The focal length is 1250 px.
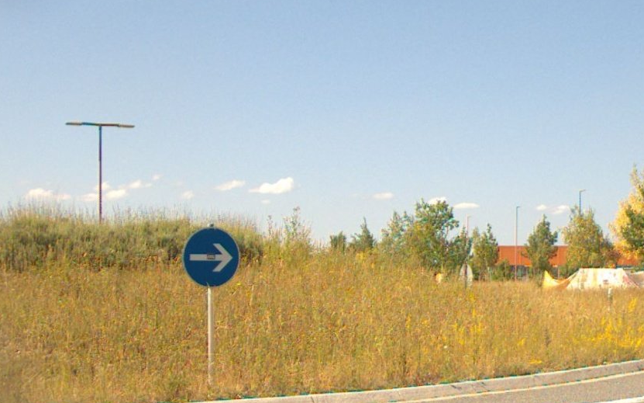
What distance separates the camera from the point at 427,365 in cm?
1379

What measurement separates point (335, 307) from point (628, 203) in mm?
62022

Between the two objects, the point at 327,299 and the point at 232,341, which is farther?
the point at 327,299

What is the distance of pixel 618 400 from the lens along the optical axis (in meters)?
12.1

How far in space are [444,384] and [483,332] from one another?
13.9ft

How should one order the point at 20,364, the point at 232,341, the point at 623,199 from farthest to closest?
the point at 623,199, the point at 232,341, the point at 20,364

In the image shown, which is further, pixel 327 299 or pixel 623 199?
pixel 623 199

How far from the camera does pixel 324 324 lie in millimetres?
15190

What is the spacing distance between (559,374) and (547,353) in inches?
36.1

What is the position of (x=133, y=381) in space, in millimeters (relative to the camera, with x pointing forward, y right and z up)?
(11720, -1725, -1580)

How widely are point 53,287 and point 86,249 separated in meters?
2.71

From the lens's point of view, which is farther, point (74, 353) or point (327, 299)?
point (327, 299)

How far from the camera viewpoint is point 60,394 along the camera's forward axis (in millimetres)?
11838

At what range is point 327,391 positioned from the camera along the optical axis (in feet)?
40.3

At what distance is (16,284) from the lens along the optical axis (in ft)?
53.5

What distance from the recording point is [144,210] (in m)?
20.2

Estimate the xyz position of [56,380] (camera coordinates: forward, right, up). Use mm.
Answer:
(11909, -2456, -1585)

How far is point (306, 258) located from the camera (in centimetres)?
1960

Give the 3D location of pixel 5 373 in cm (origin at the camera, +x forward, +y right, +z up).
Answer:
(1320, -323, -168)

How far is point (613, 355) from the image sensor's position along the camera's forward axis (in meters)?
15.8

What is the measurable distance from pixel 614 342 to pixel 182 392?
622 centimetres

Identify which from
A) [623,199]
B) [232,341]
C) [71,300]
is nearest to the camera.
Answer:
[232,341]

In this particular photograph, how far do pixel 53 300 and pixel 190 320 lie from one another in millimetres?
1635
